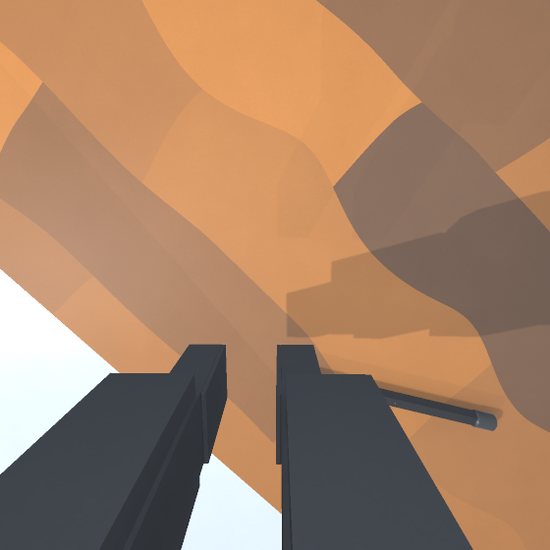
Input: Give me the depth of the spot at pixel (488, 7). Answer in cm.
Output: 12.4
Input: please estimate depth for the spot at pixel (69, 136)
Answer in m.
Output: 0.140
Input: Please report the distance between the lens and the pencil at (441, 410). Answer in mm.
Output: 151
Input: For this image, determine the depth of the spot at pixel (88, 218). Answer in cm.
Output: 14.6
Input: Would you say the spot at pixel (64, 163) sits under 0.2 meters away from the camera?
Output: yes
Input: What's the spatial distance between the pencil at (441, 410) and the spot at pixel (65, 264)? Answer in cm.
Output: 19.4
